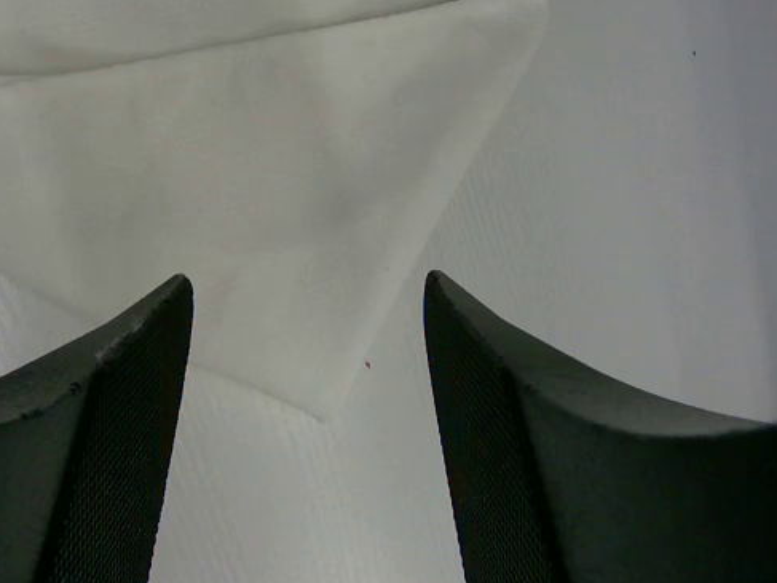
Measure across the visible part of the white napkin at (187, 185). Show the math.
Physical span ≈ 13.4 cm
Endpoints: (163, 58), (225, 374)
Span in the image = √((225 − 163)² + (374 − 58)²) = 322 px
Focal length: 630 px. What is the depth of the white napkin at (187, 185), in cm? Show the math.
Depth = focal length × physical span / span in the image = 630 × 13.4 / 322 = 26.2 cm
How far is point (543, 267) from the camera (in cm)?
33.3
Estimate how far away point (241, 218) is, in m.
0.266
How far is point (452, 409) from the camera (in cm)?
11.9
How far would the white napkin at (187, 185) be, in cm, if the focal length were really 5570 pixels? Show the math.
Depth = focal length × physical span / span in the image = 5570 × 13.4 / 322 = 231.8 cm
